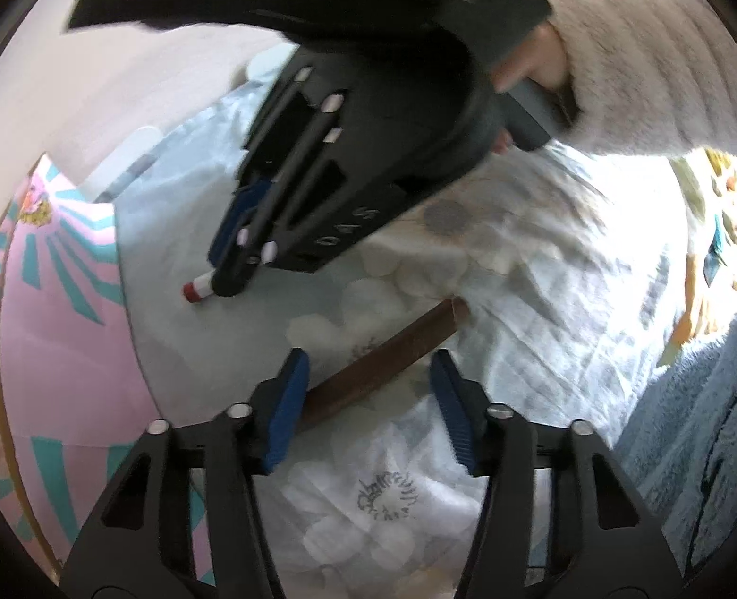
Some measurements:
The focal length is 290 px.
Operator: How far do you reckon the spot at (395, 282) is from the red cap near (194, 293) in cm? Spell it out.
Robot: Thirteen centimetres.
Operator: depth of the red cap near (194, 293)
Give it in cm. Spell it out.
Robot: Sixteen centimetres.
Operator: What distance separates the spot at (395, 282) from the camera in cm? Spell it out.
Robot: Seventeen centimetres.
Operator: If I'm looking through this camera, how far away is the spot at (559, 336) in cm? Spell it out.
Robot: Fifteen centimetres.
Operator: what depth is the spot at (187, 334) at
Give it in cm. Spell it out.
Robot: Sixteen centimetres.
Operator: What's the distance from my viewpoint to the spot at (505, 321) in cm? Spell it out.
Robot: Sixteen centimetres.
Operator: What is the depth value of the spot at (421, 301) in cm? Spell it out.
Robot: Sixteen centimetres.
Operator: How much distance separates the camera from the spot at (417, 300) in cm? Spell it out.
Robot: Sixteen centimetres.
